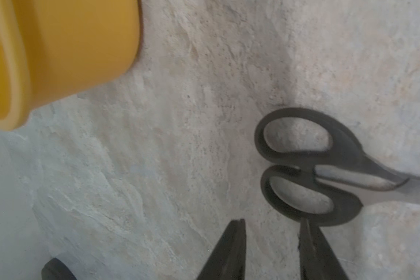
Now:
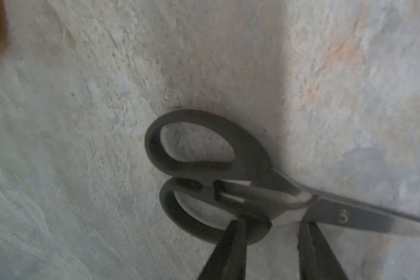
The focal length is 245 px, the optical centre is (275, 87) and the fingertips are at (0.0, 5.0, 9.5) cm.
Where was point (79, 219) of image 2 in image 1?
[173, 204]
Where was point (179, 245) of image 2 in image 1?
[266, 227]
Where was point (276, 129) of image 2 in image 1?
[369, 121]
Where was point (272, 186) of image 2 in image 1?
[365, 171]
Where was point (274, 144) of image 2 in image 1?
[366, 134]
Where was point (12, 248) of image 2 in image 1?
[106, 231]
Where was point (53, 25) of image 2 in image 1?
[182, 43]
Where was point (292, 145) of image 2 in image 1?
[384, 135]
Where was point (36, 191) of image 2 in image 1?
[139, 179]
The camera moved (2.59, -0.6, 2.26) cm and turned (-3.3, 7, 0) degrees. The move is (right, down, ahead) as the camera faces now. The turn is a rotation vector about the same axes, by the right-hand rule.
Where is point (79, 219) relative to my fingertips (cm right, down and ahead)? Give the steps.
Match in image 1: (173, 204)
Lens distortion: small
With the camera's turn undone = (173, 204) rotated by (3.3, -7, 0) degrees = (139, 194)
Disparity in x = 139 - 79 = 60 px
Pixels from centre = 139 - 275 = -136 px
Depth = (focal length * move right - pixels from centre * move ahead) / disparity = (245 * 2.59 - (-136) * 2.26) / 60 = (634.55 - (-307.36)) / 60 = 941.91 / 60 = 15.7 cm
Right of the camera ~ -12.6 cm
Down from the camera ~ 7.9 cm
Offset = (right, down, depth) - fingertips = (-12.6, 7.9, 15.7) - (0.0, 5.0, 9.5) = (-12.6, 2.9, 6.2) cm
Would closing now pinch that exact spot? no
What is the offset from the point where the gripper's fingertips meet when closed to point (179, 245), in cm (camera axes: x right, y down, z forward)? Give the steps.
Match in image 1: (266, 227)
Lens distortion: small
With the camera's turn undone = (266, 227) rotated by (3.3, -7, 0) degrees = (236, 210)
Disparity in x = 236 - 179 = 57 px
Pixels from centre = 236 - 275 = -39 px
Depth = (focal length * move right - pixels from centre * move ahead) / disparity = (245 * 2.59 - (-39) * 2.26) / 57 = (634.55 - (-88.14)) / 57 = 722.69 / 57 = 12.7 cm
Right of the camera ~ -4.9 cm
Down from the camera ~ 7.6 cm
Offset = (right, down, depth) - fingertips = (-4.9, 7.6, 12.7) - (0.0, 5.0, 9.5) = (-4.9, 2.6, 3.2) cm
Would closing now pinch that exact spot? no
